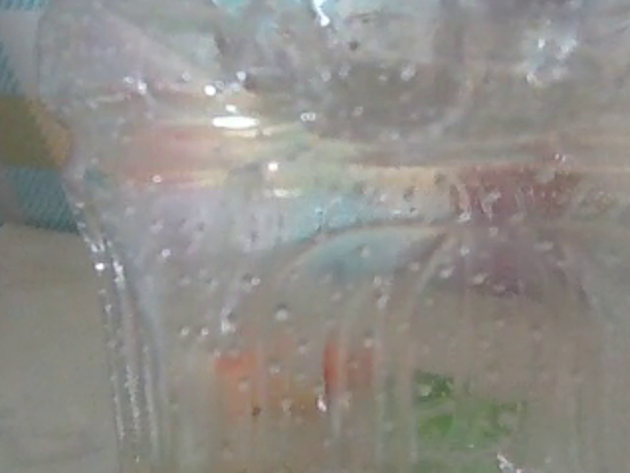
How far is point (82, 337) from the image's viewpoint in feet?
2.440

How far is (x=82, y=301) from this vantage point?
789 millimetres

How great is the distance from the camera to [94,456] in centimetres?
62.7

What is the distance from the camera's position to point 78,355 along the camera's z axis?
724mm

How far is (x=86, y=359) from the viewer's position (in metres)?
0.719

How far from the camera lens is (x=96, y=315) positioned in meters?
0.767

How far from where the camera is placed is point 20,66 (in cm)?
77.4

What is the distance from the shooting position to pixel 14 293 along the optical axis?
2.692ft
